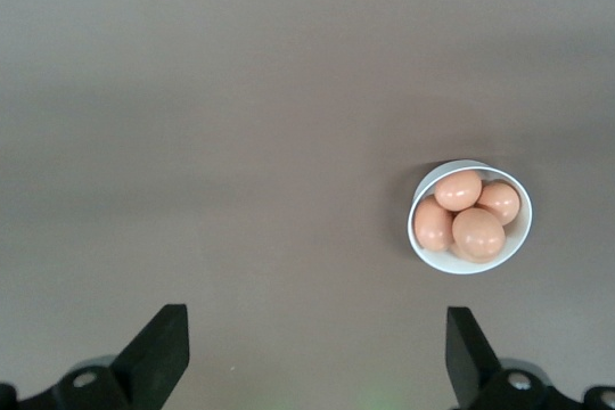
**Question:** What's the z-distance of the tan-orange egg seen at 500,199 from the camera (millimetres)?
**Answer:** 421 mm

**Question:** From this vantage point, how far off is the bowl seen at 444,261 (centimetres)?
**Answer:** 44.6 cm

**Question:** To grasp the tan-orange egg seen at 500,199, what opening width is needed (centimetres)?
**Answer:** 3.9 cm

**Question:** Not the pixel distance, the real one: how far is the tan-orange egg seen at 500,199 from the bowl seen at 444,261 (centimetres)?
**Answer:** 8.4 cm

